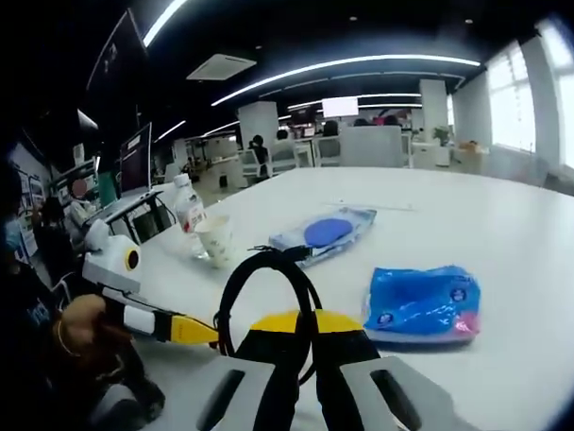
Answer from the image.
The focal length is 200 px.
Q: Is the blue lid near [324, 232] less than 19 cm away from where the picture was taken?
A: no
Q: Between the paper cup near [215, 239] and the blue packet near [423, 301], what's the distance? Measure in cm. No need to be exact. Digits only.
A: 31
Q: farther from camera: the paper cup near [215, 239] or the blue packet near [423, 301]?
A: paper cup
